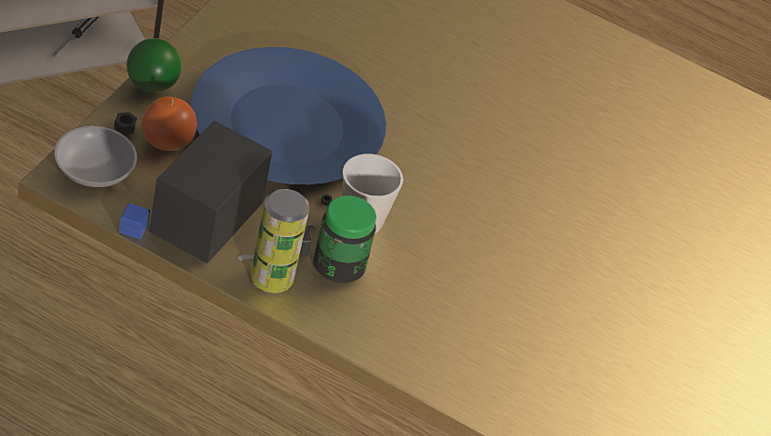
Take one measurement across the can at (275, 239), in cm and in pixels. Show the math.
True size ~ 5.2 cm
Opposite edges: (257, 236), (301, 245)
Apparent size = sqrt((301 - 257)**2 + (245 - 236)**2) = 45 px
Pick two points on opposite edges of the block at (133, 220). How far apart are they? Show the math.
True size ~ 3.7 cm
Opposite edges: (129, 235), (139, 206)
Apparent size = sqrt((139 - 129)**2 + (235 - 206)**2) = 31 px
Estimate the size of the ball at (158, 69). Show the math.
True size ~ 6.9 cm
Opposite edges: (134, 46), (173, 84)
Apparent size = sqrt((173 - 134)**2 + (84 - 46)**2) = 54 px
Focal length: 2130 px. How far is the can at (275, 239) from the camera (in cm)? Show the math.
Distance = focal length * true size / apparent size = 2130 * 5.2 / 45 = 246.1 cm
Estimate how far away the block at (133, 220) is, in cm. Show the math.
Distance = focal length * true size / apparent size = 2130 * 3.7 / 31 = 254.2 cm
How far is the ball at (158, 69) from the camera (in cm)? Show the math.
Distance = focal length * true size / apparent size = 2130 * 6.9 / 54 = 272.2 cm
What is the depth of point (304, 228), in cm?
249.3
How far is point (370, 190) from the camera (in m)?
2.667
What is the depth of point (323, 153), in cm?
273.3
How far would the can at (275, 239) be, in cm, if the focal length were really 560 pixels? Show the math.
Distance = focal length * true size / apparent size = 560 * 5.2 / 45 = 64.7 cm
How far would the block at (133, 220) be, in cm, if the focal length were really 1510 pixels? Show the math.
Distance = focal length * true size / apparent size = 1510 * 3.7 / 31 = 180.2 cm
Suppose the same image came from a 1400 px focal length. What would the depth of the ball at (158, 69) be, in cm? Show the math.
Distance = focal length * true size / apparent size = 1400 * 6.9 / 54 = 178.9 cm
